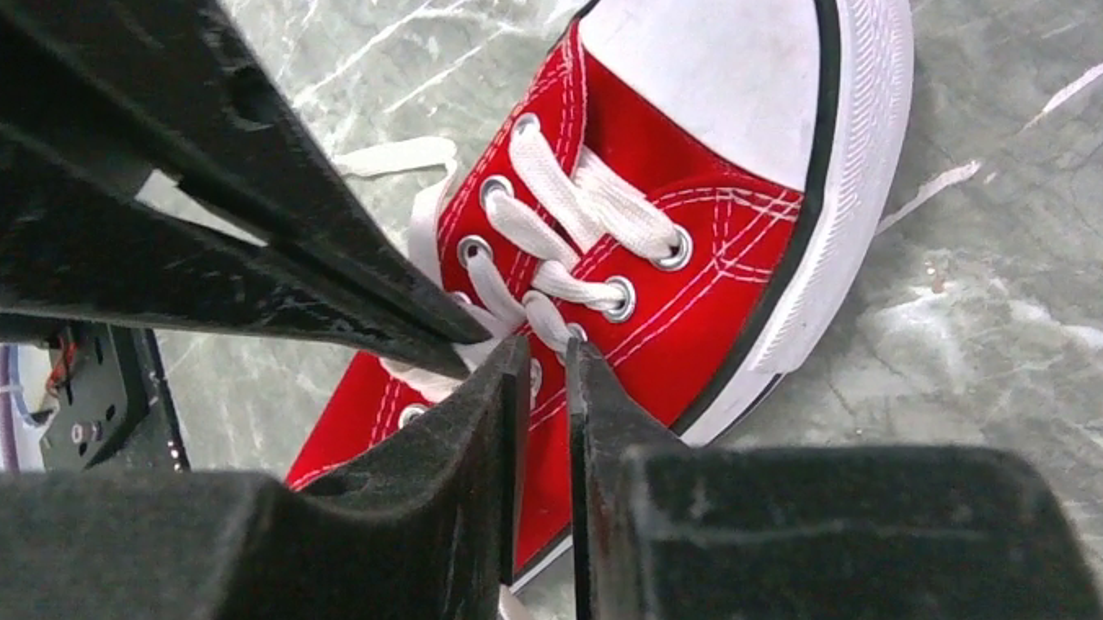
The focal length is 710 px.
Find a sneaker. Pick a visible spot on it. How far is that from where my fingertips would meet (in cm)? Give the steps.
Where the fingertips would meet: pixel (548, 356), depth ≈ 14.9 cm
Sneaker: pixel (651, 229), depth ≈ 14.4 cm
Ahead = object depth − fingertip depth = 14.4 − 14.9 = -0.5 cm
Right of the fingertips ≈ 2.1 cm
Down from the fingertips ≈ -2.6 cm
Straight-line distance = √(ahead² + right² + down²) = √((-0.5)² + 2.1² + (-2.6)²) = 3.4 cm
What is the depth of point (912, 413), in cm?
15.4
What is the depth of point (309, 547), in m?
0.038
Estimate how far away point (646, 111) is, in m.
0.149
